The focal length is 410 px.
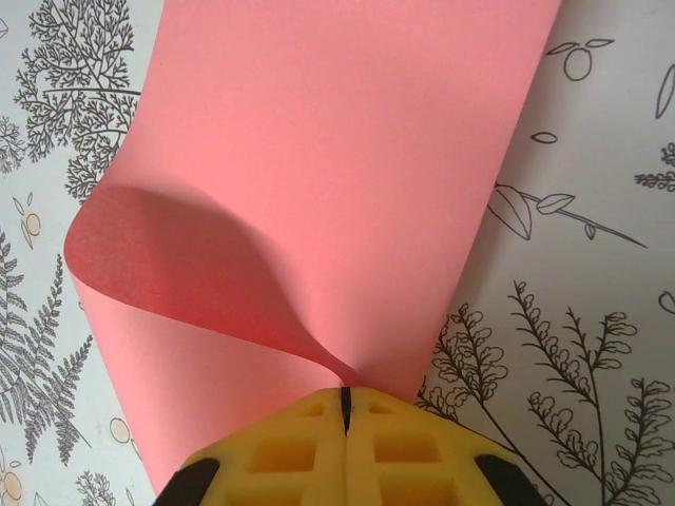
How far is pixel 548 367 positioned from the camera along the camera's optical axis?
0.079 meters

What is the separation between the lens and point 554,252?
0.253 feet

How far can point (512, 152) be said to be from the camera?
0.078 m

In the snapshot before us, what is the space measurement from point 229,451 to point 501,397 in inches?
2.10

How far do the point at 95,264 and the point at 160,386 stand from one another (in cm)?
3.2

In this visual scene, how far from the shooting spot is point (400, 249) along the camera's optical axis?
85 mm

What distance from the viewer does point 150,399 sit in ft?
0.310

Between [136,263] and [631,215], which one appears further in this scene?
[136,263]

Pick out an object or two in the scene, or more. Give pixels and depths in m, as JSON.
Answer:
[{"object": "sheet", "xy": [359, 127], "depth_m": 0.086}]

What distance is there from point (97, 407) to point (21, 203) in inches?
2.87

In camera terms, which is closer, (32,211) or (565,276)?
(565,276)

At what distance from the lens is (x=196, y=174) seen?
4.08 inches

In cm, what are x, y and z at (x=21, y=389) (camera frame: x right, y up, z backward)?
(-11.4, -4.9, -14.6)

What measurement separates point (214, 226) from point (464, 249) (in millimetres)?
59

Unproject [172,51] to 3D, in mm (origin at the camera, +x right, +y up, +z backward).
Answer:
(-43, 52, -105)

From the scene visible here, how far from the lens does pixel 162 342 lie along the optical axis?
91 mm

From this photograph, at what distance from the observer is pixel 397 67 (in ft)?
0.268
